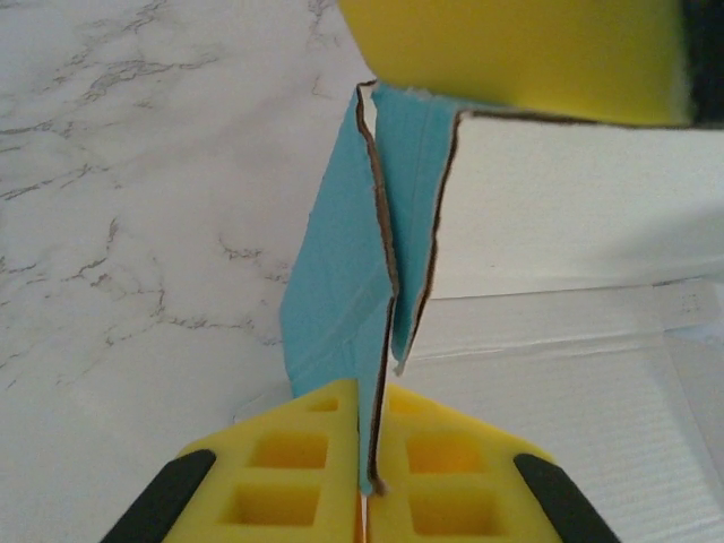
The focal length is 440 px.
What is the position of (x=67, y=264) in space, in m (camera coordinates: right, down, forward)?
(-0.111, -0.002, 0.167)

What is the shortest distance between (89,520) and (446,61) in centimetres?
16.6

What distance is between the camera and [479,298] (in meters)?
0.206

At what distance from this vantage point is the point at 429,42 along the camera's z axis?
4.9 centimetres

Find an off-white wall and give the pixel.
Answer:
(566, 204)

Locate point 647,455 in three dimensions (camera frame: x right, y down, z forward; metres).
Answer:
(0.131, 0.085, 0.199)

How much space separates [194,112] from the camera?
0.680ft

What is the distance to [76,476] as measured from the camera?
14.2cm

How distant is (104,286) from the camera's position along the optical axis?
167 millimetres

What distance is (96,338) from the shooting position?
159 millimetres

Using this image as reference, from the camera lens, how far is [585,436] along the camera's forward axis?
0.195 m

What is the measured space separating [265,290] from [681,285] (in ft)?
0.708

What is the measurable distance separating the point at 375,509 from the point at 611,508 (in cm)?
18.3

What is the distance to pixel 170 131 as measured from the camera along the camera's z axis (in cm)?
20.0

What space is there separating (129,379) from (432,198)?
141 mm

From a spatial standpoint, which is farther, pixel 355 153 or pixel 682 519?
pixel 682 519

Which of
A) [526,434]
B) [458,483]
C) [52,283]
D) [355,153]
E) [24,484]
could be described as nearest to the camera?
[458,483]

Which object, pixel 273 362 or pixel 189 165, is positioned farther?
pixel 189 165
